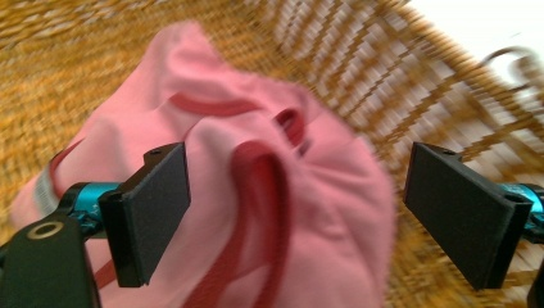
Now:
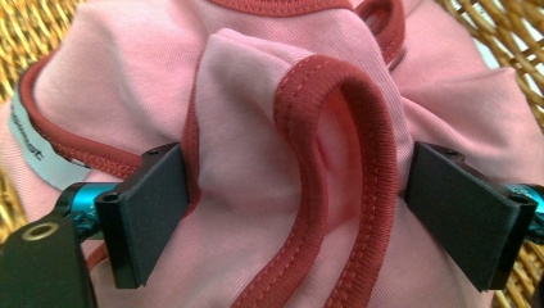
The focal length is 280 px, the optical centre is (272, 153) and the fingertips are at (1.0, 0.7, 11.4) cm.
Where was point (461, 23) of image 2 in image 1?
[343, 125]
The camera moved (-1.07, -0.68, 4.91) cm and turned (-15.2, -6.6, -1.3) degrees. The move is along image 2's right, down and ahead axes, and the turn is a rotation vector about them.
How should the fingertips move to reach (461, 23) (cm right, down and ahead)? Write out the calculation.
In image 1: (343, 125)
Lens distortion: small
With the camera's turn undone = (343, 125) rotated by (15.2, 6.6, 1.3) degrees = (386, 45)
Parallax in x = 386 - 461 = -75 px
Pixels from centre = 386 - 272 = 114 px
Depth = (focal length * move right - pixels from centre * move ahead) / parallax = (280 * (-1.07) - 114 * 4.91) / (-75) = (-299.6 - 559.74) / (-75) = -859.34 / (-75) = 11.5 cm
Right of the camera: about 7.9 cm
Down from the camera: about -5.4 cm
Offset = (right, down, depth) - fingertips = (7.9, -5.4, 11.5) - (1.0, 0.7, 11.4) = (6.9, -6.1, 0.1) cm
Would the fingertips close on that exact spot? no
